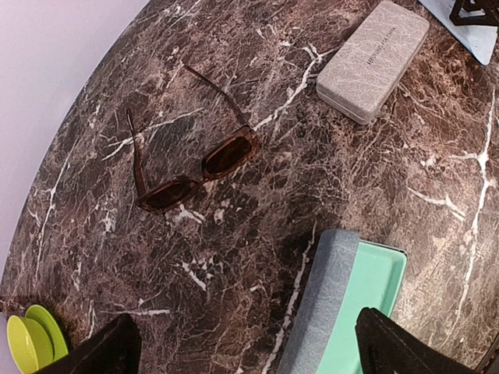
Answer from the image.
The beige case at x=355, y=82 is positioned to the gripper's right.
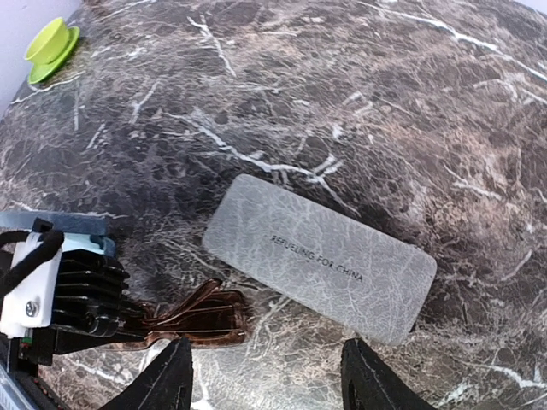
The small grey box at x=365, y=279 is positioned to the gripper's right.
